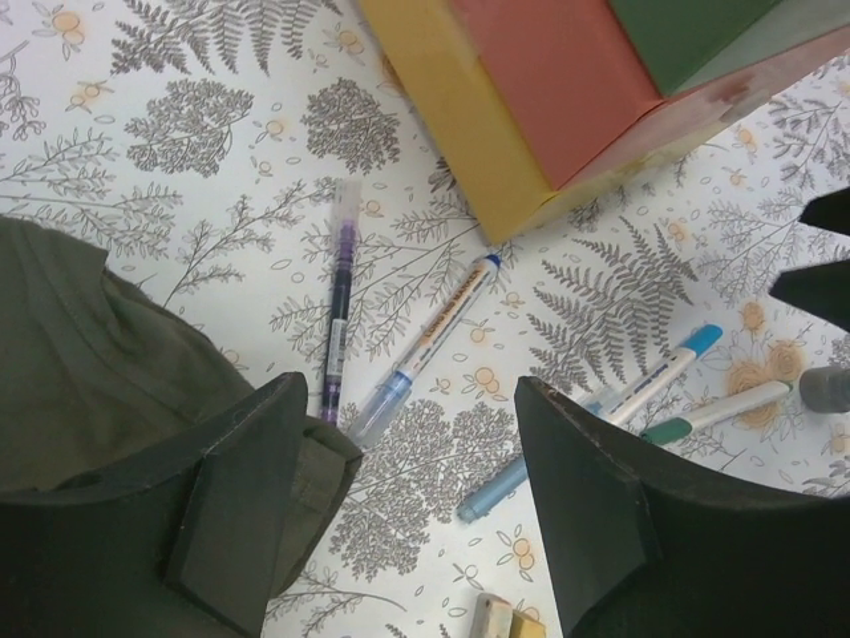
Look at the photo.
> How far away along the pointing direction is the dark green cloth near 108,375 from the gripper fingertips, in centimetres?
4 centimetres.
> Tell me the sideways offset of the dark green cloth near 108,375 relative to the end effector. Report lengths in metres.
Left 0.12 metres.
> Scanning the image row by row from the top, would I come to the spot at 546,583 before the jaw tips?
No.
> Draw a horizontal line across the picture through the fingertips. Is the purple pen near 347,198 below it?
No.
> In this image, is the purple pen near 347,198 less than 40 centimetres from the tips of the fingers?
Yes.
